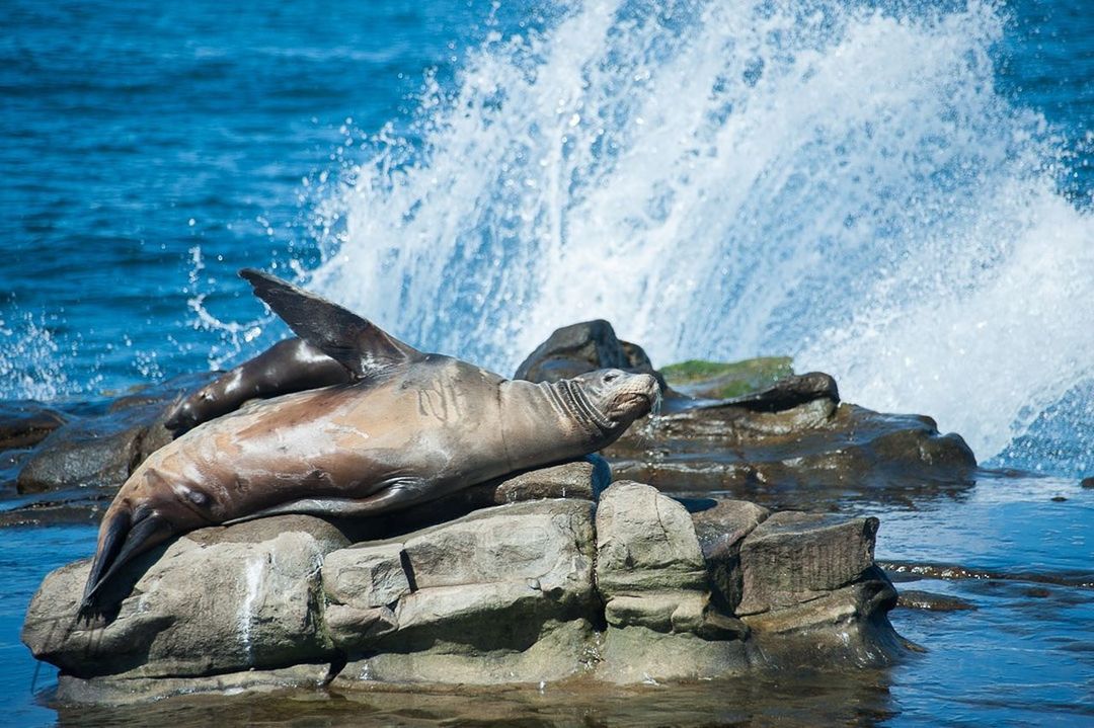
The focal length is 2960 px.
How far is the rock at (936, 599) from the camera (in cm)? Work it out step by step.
Opposite edges: (897, 599), (976, 607)
Real span ≈ 33.4 cm
Span in the image = sqrt((976 - 897)^2 + (607 - 599)^2) = 79 px
Distance = focal length * real span / span in the image = 2960 * 33.4 / 79 = 1251.4 cm
